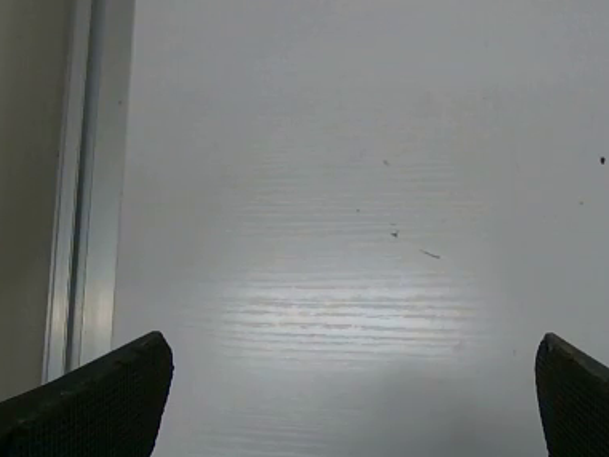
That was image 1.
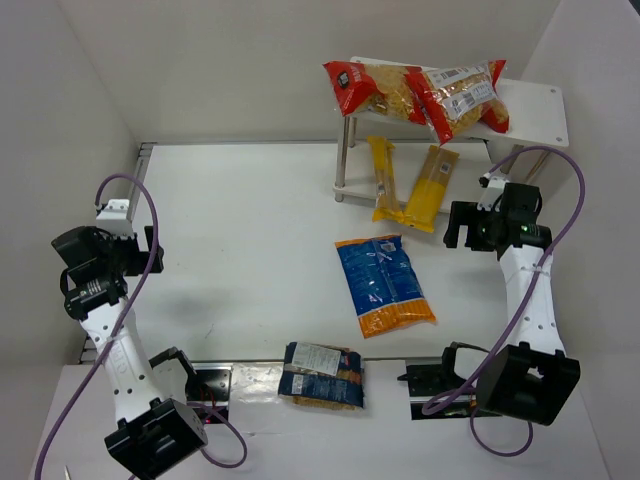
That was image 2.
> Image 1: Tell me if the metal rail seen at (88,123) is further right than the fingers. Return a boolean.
false
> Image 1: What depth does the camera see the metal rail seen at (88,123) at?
14.5 in
